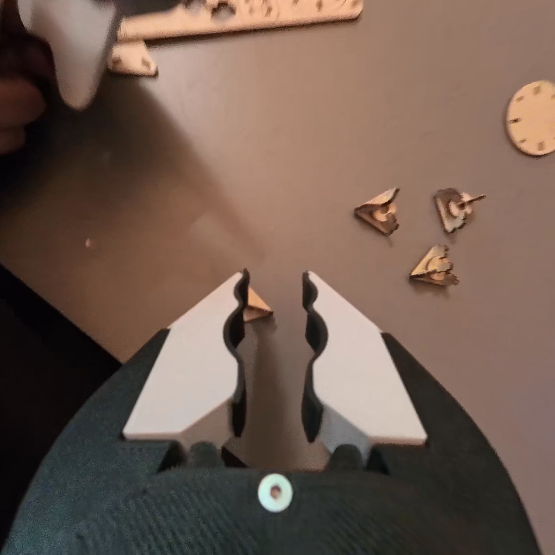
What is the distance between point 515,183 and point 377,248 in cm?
12.3

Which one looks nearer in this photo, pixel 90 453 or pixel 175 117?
pixel 90 453

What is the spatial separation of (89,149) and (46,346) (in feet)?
0.430

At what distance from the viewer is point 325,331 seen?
3.65 inches

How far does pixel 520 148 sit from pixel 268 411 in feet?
0.901

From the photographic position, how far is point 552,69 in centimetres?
23.0

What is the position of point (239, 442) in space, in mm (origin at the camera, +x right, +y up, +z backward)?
(-27, -119, -191)

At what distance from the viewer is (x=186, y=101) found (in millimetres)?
196

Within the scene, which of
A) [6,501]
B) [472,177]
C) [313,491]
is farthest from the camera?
[472,177]

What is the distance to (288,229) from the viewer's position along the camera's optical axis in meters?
0.202

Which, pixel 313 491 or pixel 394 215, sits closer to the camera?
pixel 313 491

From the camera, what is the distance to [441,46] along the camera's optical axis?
219 millimetres

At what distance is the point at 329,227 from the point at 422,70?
5.27 inches

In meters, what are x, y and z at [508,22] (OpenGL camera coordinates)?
(0.172, 0.188, -0.226)

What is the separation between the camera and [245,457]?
0.626ft

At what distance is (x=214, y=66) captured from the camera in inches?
7.82

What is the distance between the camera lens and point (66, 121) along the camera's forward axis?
0.610 feet

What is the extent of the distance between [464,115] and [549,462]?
0.286 meters

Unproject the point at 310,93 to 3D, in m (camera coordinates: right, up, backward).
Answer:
(0.023, 0.126, -0.207)

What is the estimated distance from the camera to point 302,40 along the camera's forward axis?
20.7cm

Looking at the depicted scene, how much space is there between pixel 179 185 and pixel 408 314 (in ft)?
0.618

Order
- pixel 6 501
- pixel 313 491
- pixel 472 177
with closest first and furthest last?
pixel 313 491
pixel 6 501
pixel 472 177
